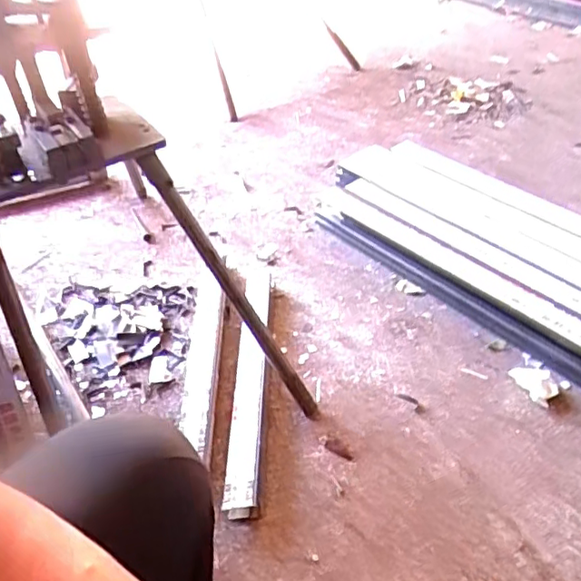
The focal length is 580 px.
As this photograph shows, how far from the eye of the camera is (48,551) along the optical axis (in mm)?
254

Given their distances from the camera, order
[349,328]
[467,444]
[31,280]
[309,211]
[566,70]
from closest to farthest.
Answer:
1. [467,444]
2. [349,328]
3. [31,280]
4. [309,211]
5. [566,70]

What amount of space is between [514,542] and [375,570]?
178 millimetres

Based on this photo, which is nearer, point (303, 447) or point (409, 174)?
point (303, 447)

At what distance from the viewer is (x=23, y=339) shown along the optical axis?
765 mm

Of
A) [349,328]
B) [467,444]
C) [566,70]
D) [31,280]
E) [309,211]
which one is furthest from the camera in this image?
[566,70]

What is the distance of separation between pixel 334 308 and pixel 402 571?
467 millimetres

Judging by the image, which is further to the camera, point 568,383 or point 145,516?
point 568,383

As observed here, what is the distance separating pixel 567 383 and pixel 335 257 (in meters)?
0.485

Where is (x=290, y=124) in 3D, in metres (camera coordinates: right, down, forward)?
(-0.001, -0.436, 1.529)

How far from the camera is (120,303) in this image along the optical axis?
1.053 m

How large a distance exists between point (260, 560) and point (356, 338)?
0.402 meters

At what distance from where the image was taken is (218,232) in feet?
4.100

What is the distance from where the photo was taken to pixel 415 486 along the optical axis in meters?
0.793

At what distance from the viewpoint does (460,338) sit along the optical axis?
978 mm

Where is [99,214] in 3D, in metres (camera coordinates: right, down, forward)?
(-0.417, -0.165, 1.266)

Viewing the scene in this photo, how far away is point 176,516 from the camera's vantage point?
1.141 ft

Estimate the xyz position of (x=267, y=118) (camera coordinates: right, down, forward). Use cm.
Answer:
(-6.2, -46.3, 156.3)

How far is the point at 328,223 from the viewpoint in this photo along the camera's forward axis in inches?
48.26

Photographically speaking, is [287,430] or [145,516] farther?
[287,430]

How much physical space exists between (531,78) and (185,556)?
178.7 cm

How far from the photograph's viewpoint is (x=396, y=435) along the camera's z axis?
850mm

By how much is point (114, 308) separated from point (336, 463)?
490 millimetres
